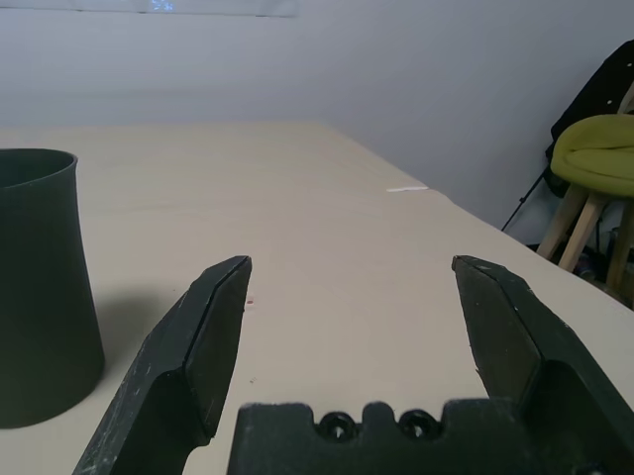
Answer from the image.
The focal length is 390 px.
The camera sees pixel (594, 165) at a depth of 114.2 cm.
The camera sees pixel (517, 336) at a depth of 8.8 cm.
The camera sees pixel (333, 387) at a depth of 21.0 cm.
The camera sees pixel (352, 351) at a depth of 23.6 cm.
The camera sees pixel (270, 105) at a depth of 141.9 cm.
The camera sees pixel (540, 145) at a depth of 175.4 cm.
